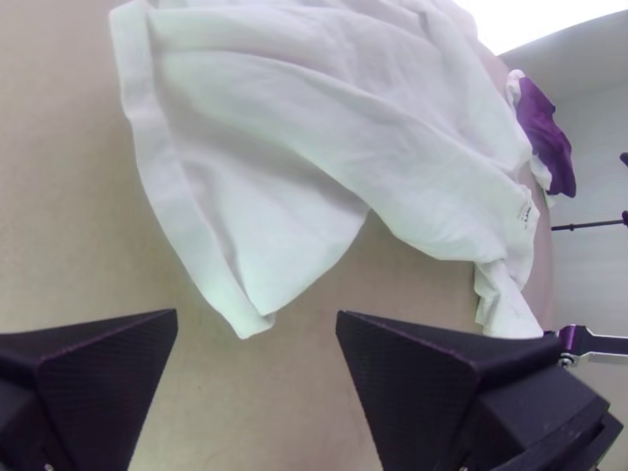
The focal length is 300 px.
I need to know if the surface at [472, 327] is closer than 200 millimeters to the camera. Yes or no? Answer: No
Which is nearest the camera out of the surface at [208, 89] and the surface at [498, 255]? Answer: The surface at [208, 89]
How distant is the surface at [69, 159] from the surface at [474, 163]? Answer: 290 millimeters
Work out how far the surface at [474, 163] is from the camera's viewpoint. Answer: 229 millimeters
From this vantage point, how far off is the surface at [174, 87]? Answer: 116 millimeters
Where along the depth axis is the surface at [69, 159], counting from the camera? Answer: 114 millimeters
